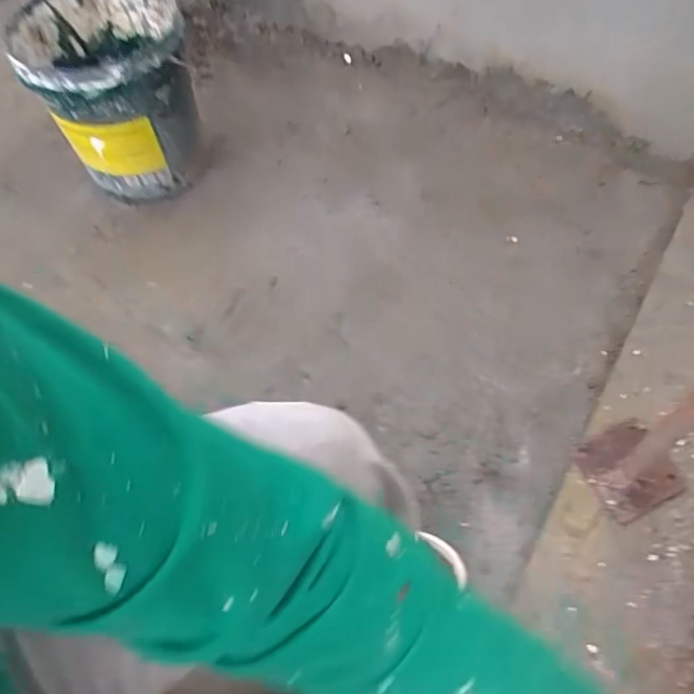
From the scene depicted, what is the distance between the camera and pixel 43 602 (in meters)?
0.220

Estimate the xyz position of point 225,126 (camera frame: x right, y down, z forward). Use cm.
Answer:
(-30.5, -56.6, 147.2)

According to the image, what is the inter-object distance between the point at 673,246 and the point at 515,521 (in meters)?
0.563

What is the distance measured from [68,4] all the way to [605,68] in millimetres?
1068

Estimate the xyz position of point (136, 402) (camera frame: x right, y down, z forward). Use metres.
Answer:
(-0.089, 0.023, 0.249)

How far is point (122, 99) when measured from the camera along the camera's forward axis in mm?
1011

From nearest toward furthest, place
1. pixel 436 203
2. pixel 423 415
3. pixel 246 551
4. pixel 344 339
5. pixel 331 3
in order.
1. pixel 246 551
2. pixel 423 415
3. pixel 344 339
4. pixel 436 203
5. pixel 331 3

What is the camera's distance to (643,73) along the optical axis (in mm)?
1155

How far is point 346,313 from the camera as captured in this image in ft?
3.466

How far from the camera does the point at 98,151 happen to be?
3.543 feet

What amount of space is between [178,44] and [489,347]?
0.768 metres

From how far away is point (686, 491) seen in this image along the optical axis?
30.16 inches

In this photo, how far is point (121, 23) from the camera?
3.747ft

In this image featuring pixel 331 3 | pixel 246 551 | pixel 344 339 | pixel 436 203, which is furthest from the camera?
pixel 331 3

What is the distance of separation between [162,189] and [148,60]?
25.9 cm

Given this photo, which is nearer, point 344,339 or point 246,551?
point 246,551

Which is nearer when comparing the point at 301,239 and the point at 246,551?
the point at 246,551

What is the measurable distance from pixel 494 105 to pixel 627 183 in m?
0.386

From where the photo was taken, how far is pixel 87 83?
959 mm

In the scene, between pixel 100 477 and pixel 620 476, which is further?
pixel 620 476

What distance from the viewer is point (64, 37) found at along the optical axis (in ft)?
3.605

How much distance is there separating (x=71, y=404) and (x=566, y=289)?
0.994 meters

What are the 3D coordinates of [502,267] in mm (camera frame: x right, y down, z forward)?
(303, -154, 1083)
